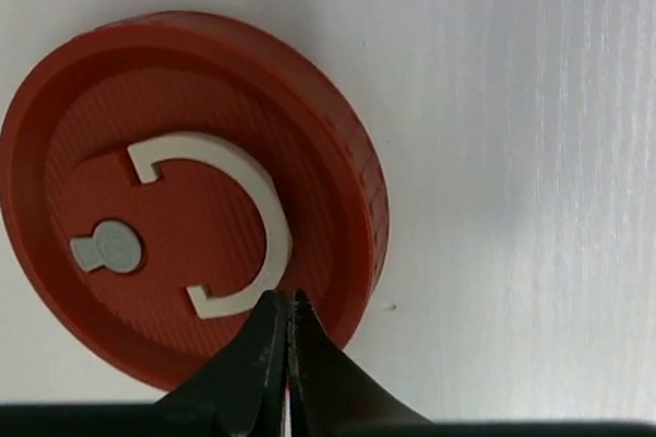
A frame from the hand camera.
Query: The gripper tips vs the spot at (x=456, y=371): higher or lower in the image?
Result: Higher.
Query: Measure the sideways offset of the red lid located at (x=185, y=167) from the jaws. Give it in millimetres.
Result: Left by 27 millimetres.
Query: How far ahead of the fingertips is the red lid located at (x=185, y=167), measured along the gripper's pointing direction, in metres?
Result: 0.031 metres.
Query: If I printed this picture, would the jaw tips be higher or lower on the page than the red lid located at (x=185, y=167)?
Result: Lower.
